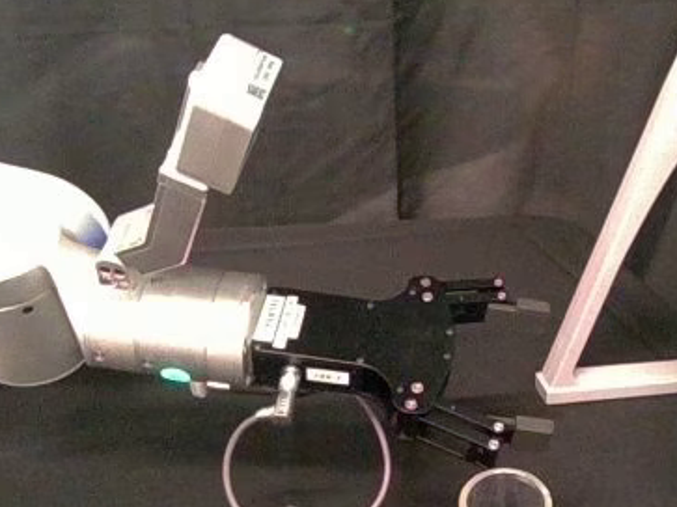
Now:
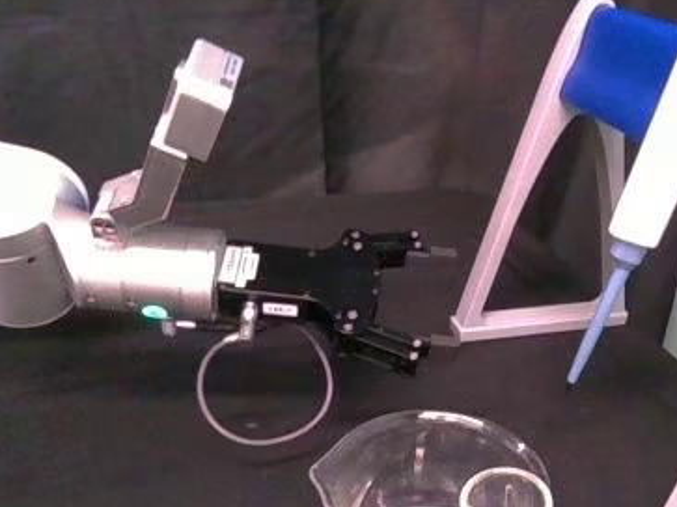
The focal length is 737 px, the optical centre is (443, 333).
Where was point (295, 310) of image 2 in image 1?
[346, 378]
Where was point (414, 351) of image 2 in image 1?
[495, 437]
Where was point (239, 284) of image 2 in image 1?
[278, 344]
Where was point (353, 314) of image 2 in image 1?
[418, 387]
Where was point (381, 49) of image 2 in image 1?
[463, 60]
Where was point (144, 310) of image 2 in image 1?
[163, 372]
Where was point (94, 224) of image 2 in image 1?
[100, 269]
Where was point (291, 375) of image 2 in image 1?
[345, 442]
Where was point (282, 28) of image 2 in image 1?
[354, 38]
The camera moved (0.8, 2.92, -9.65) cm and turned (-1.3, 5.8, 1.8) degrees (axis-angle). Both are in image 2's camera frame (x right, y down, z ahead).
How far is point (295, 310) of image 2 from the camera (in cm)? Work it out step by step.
Same point in image 1: (346, 378)
Lens distortion: small
With the camera's turn undone = (346, 378) rotated by (1.3, -5.8, -1.8) degrees = (270, 366)
Disparity in y = 366 - 310 = 56 px
Pixels from centre = 366 - 333 = 33 px
Depth = (focal length * move down - pixels from centre * move ahead) / disparity = (737 * 2.92 - 33 * (-9.65)) / 56 = (2152.04 - (-318.45)) / 56 = 2470.49 / 56 = 44.1 cm
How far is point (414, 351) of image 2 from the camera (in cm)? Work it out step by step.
Same point in image 1: (495, 437)
Lens distortion: small
With the camera's turn undone = (495, 437) rotated by (1.3, -5.8, -1.8) degrees = (423, 419)
Disparity in y = 419 - 351 = 68 px
Pixels from centre = 419 - 333 = 86 px
Depth = (focal length * move down - pixels from centre * move ahead) / disparity = (737 * 2.92 - 86 * (-9.65)) / 68 = (2152.04 - (-829.9)) / 68 = 2981.94 / 68 = 43.9 cm
